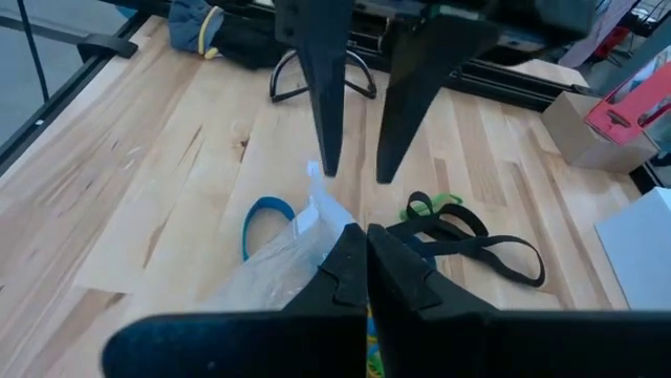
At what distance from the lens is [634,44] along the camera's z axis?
272.7cm

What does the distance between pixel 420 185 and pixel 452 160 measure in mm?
71

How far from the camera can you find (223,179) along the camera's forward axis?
0.33 m

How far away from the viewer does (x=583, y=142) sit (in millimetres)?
454

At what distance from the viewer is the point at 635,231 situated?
35.7 centimetres

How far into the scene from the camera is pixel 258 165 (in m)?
0.35

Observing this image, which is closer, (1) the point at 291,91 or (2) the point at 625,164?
(1) the point at 291,91

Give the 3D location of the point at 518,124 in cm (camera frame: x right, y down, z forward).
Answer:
(27.6, -9.5, 50.9)

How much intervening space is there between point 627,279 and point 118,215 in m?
0.50

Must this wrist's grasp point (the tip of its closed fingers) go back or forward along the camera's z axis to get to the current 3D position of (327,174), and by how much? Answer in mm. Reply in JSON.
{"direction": "forward", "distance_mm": 41}

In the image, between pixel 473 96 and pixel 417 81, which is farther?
pixel 473 96

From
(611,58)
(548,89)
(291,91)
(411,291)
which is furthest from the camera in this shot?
(611,58)

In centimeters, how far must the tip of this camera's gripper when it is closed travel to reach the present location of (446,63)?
8.6

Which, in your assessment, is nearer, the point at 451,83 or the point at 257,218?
the point at 257,218

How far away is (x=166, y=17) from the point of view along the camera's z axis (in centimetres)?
47.2

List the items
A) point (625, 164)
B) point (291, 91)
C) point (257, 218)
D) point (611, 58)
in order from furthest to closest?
1. point (611, 58)
2. point (625, 164)
3. point (291, 91)
4. point (257, 218)

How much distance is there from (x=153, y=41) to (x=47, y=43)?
4.743 ft

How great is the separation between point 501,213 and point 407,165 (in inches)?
4.70

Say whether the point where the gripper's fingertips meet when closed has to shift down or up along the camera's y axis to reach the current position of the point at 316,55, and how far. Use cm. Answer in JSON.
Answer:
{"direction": "up", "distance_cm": 7.0}

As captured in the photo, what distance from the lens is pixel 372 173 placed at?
379 mm

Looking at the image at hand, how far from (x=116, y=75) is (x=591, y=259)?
0.57m

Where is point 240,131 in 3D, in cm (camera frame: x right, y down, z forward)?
(-10.2, -6.1, 37.1)

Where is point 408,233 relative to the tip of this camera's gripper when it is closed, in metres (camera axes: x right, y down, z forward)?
(0.057, 0.024, 0.204)

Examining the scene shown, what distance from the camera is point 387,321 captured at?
7.7cm

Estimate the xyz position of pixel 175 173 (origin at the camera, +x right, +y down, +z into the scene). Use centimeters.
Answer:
(-14.9, -1.3, 32.0)

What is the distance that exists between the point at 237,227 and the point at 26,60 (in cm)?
166.2

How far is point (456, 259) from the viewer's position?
0.33 metres
